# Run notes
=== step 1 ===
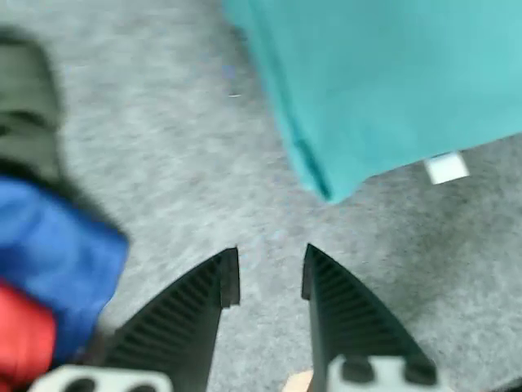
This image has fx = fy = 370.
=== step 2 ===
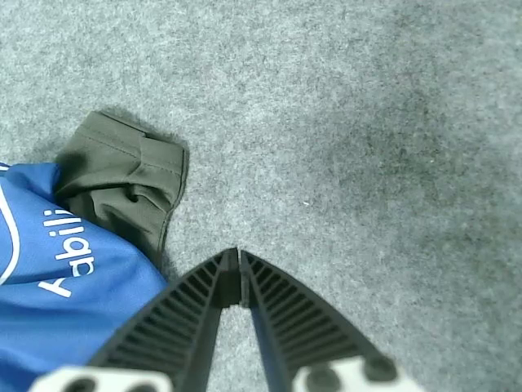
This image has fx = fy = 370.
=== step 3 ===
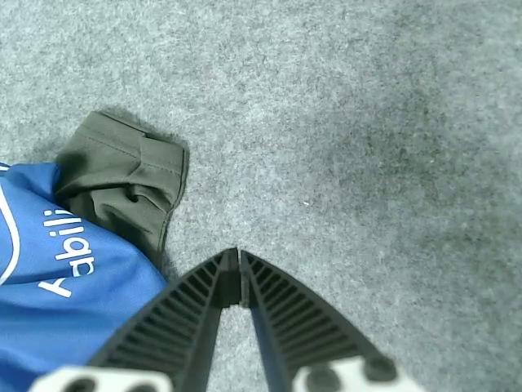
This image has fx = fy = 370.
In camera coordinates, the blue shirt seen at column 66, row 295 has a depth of 20.2 cm.
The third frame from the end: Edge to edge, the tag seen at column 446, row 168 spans 2.0 cm.
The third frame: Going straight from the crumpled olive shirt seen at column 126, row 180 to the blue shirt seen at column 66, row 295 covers 7.1 cm.
